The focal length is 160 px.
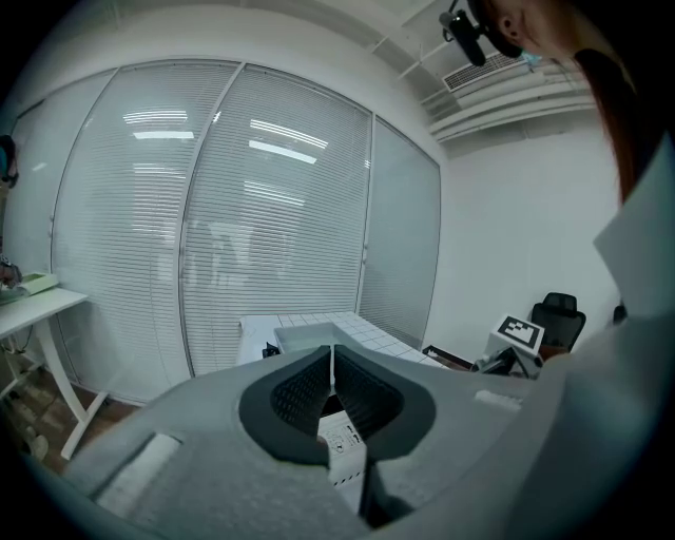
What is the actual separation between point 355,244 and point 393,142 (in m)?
0.988

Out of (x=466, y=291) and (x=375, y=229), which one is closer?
(x=375, y=229)

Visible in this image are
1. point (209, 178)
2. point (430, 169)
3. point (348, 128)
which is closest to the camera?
point (209, 178)

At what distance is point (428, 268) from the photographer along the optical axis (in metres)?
1.433

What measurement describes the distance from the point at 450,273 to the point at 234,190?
6.297 feet

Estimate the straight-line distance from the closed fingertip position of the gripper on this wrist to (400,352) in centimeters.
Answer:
52.4

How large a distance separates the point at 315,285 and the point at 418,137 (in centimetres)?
176.9

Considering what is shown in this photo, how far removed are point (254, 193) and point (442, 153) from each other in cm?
213.2

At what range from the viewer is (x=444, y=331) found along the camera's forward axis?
1.420 metres

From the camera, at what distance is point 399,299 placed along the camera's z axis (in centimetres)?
125.6

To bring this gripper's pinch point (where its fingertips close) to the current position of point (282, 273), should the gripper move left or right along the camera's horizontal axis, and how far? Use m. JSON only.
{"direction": "left", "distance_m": 0.298}

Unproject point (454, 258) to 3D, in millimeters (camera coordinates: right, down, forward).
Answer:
(1222, -87, 1433)

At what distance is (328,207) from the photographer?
915 millimetres

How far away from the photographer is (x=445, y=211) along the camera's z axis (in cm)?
148.0

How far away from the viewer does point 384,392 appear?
6.1cm

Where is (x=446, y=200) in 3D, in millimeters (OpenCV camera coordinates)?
(1227, -739, 1489)

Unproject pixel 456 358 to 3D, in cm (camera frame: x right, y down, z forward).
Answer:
(123.6, 93.9, 128.2)

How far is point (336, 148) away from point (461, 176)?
1.507 metres

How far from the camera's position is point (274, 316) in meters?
0.738

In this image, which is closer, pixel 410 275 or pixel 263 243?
pixel 263 243

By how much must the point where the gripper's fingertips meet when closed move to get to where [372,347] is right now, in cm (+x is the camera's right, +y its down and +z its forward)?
(12.7, 24.4, 43.5)

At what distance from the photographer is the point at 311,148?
0.825 metres

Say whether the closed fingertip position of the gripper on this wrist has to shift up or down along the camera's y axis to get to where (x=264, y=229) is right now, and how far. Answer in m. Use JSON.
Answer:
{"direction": "up", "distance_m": 0.249}

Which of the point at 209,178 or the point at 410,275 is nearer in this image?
the point at 209,178

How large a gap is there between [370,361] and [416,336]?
1723mm

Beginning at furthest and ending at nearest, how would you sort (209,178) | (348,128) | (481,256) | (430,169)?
(430,169) → (481,256) → (348,128) → (209,178)

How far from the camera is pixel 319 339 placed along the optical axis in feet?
1.235
